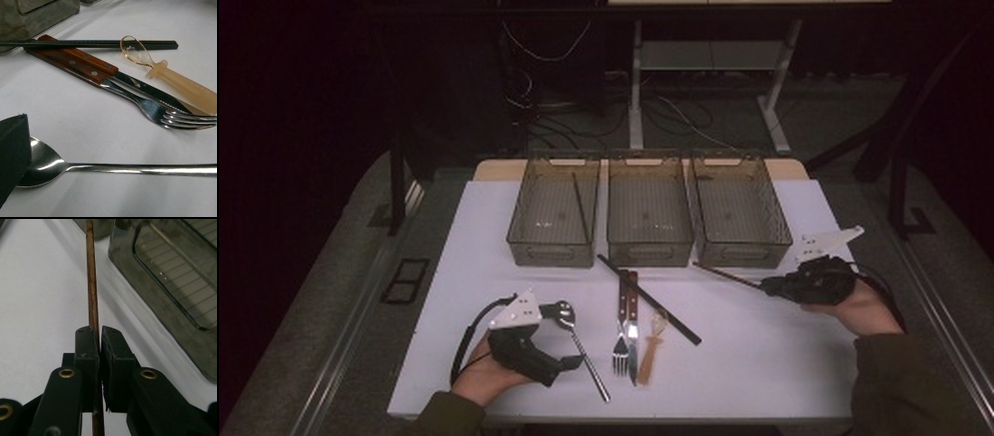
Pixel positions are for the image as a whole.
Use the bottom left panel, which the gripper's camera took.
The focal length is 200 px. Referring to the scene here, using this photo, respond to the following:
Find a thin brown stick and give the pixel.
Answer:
[92,277]

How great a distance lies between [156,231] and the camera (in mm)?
132

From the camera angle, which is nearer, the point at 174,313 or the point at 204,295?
the point at 174,313

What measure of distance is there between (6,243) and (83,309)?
0.386ft

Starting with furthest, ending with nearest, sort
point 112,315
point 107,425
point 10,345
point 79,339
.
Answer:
point 112,315
point 10,345
point 107,425
point 79,339

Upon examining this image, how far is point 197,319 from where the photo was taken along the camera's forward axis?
0.458 feet

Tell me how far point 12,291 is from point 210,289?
181mm

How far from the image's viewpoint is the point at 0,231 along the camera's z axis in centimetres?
20.3

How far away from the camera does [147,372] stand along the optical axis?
7.3 centimetres

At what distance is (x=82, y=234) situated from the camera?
0.691 ft

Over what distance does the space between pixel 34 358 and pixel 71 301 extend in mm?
59

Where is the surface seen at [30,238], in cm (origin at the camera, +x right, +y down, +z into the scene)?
(-8.5, -9.7, 20.2)

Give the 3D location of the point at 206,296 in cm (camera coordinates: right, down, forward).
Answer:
(8.6, -2.8, 19.0)

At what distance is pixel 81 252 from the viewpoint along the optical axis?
19.9cm

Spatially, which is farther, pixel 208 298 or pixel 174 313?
pixel 208 298

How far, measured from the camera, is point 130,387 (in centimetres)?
7.3

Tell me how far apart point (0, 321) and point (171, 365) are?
14.4 cm

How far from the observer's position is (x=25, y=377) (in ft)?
0.45
